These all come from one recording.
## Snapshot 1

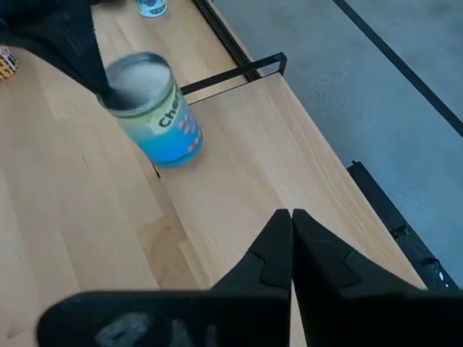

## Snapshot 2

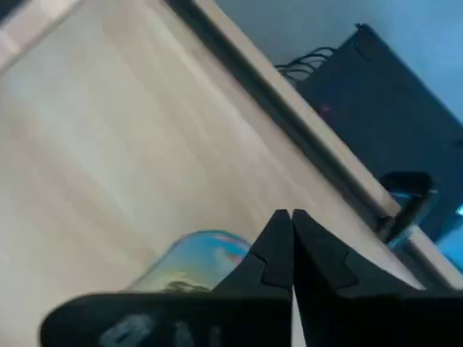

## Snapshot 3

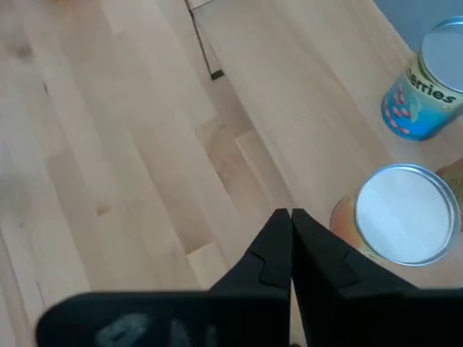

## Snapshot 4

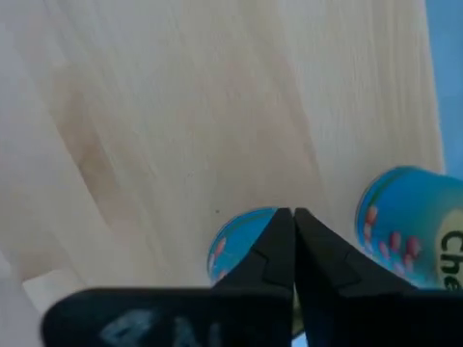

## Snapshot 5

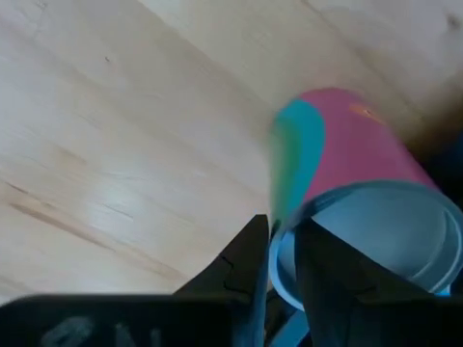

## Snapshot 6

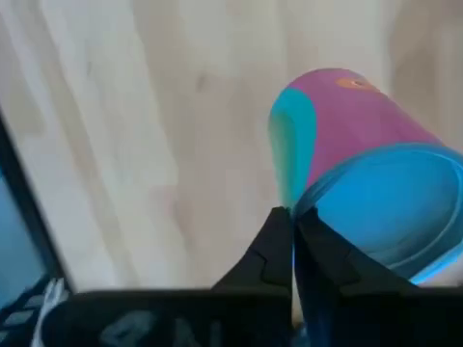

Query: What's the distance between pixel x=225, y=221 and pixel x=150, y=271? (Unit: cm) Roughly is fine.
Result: 12cm
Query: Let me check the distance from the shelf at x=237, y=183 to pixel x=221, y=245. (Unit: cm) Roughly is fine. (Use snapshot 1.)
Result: 7cm
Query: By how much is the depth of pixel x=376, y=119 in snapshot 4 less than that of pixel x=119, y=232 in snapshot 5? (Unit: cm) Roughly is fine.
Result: 3cm
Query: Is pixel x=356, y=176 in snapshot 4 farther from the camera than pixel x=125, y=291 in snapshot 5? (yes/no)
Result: no
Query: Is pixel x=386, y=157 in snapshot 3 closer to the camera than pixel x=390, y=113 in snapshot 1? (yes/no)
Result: yes
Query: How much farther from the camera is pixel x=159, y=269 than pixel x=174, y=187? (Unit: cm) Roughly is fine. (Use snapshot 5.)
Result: 4cm
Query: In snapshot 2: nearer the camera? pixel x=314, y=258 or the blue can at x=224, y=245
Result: pixel x=314, y=258
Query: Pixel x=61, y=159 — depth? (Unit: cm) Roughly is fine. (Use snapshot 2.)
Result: 19cm
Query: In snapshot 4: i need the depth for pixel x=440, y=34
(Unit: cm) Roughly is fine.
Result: 122cm
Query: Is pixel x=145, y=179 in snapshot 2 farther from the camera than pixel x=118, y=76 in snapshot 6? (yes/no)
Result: no
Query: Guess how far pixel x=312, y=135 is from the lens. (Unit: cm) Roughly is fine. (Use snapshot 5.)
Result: 12cm
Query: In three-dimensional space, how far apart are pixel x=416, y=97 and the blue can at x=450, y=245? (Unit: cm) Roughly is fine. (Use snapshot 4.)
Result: 10cm
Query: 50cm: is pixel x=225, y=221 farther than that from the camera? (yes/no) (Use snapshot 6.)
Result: no
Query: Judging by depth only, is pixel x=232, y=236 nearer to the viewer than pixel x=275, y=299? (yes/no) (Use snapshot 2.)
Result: no
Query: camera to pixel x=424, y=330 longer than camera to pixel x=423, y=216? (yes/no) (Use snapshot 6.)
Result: no
